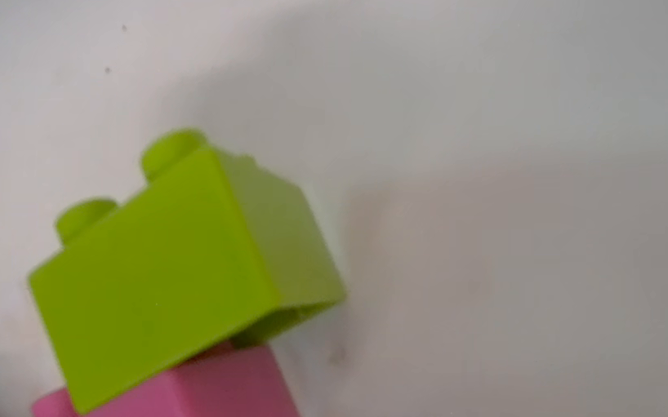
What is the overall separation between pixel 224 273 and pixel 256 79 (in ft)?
0.15

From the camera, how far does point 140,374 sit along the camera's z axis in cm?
6.7

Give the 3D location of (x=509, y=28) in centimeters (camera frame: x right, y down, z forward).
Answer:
(2.5, -2.4, 9.3)

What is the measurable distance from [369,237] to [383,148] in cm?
1.4

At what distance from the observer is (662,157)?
85mm

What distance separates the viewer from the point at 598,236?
8.6 centimetres

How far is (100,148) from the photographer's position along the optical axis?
0.11m

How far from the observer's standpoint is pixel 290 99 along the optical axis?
0.331 feet

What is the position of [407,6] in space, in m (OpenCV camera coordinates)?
(0.011, -0.029, 0.097)

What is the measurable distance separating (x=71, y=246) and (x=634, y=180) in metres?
0.08

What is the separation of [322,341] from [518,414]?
33 millimetres

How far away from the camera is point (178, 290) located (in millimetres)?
68

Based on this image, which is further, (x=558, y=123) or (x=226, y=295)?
(x=558, y=123)

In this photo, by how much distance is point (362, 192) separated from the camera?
9.6 centimetres

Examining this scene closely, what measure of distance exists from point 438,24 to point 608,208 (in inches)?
1.43

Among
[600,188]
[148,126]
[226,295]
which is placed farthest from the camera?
[148,126]

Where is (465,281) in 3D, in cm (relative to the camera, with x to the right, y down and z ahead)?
(2.0, 1.1, 9.0)

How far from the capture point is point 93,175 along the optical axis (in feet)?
0.36

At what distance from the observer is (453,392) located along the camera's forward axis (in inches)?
3.49

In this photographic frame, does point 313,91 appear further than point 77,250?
Yes

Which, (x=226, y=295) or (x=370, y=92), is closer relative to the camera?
(x=226, y=295)

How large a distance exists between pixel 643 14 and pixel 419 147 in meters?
0.03

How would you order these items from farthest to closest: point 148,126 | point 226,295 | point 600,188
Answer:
point 148,126, point 600,188, point 226,295
